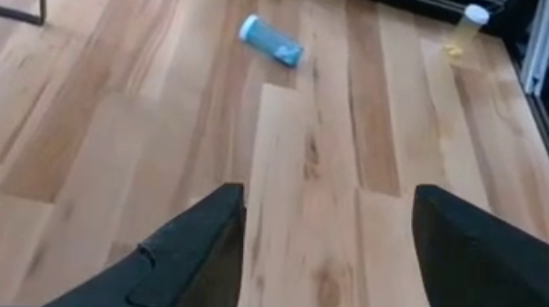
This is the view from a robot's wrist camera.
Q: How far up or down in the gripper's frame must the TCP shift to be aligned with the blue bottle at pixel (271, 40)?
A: 1.9 in down
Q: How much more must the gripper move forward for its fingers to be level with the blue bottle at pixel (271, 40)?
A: ~16.4 in
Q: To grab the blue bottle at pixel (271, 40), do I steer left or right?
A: left
